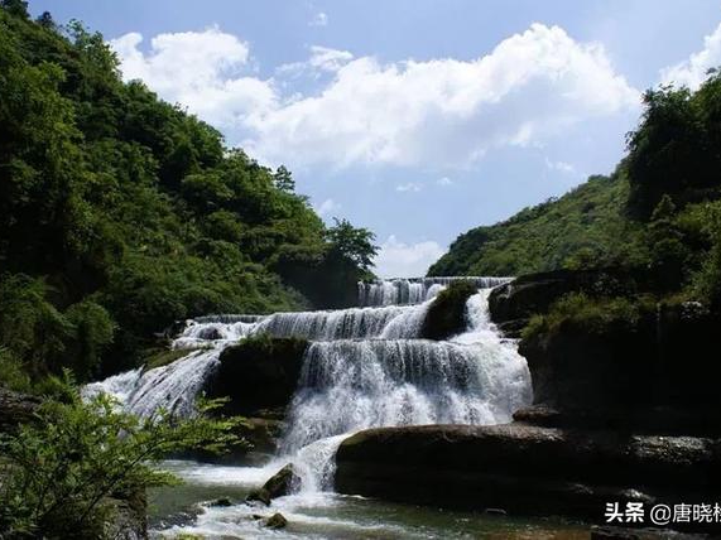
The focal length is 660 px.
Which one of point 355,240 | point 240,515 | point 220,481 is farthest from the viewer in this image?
point 355,240

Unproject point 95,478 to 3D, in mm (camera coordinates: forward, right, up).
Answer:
(3536, -1431, -1127)

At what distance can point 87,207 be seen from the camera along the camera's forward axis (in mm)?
20395

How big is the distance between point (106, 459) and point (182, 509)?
27.3 feet

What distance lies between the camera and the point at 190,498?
12.4m

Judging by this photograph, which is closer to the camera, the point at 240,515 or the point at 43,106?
the point at 240,515

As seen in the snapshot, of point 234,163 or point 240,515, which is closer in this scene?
point 240,515

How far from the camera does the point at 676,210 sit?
24954 mm

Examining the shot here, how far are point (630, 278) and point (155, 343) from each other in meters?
19.4

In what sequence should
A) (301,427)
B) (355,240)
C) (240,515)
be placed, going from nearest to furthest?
(240,515) → (301,427) → (355,240)

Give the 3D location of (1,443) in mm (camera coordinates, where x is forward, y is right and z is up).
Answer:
(3403, -1868, -904)

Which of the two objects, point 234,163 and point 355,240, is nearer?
point 355,240

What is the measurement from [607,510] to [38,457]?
407 inches

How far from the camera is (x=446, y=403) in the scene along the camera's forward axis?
1771cm

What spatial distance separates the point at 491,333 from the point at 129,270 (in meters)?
20.0

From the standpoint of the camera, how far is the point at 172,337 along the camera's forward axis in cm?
2923

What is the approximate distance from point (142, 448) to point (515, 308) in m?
19.0

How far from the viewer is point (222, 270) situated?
42.1 metres

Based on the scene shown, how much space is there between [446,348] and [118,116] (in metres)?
45.9

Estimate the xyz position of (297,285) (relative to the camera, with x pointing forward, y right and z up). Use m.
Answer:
(45.17, -4.33, -1.08)

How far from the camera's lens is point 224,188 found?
175 ft

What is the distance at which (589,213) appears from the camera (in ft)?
190

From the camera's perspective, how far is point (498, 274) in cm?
5624
